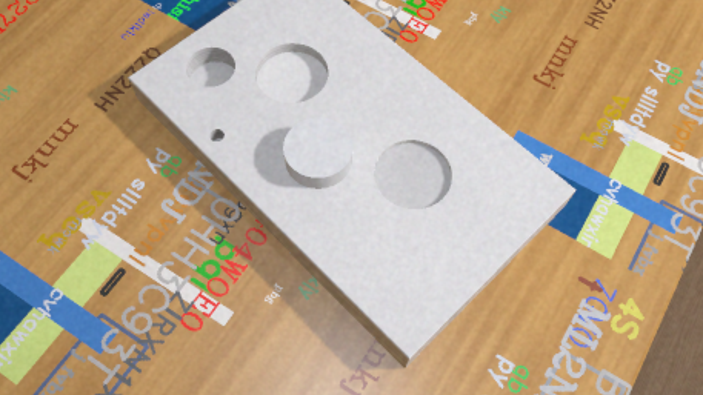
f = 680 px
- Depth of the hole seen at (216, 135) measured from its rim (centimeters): 0.9
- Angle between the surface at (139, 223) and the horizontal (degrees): 0
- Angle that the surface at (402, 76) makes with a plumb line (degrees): 90
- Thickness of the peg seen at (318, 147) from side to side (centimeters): 3.3
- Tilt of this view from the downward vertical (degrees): 26
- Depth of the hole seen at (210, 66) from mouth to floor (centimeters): 1.3
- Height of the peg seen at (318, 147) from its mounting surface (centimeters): 1.1
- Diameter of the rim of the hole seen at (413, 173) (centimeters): 3.8
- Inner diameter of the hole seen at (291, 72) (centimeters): 3.8
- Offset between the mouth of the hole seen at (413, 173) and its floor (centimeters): 0.3
